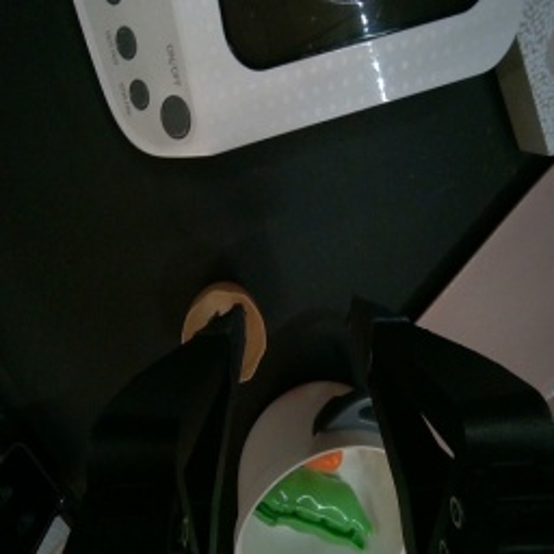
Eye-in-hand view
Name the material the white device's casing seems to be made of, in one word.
Plastic
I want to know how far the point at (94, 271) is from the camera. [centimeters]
18.0 cm
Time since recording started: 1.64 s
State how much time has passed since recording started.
1.64 s
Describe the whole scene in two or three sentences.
Two black gripper fingers reach over a dark surface, with a small tan, rounded object near the tip of the left one. Between them is a white cup-like container holding a bright green item and something orange. A white device with grey buttons and a dark panel sits at the top, and a pale pinkish flat-sided object is on the right.
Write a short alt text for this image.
A black gripper above a dark surface with a white container, a small tan object and a white device with buttons.
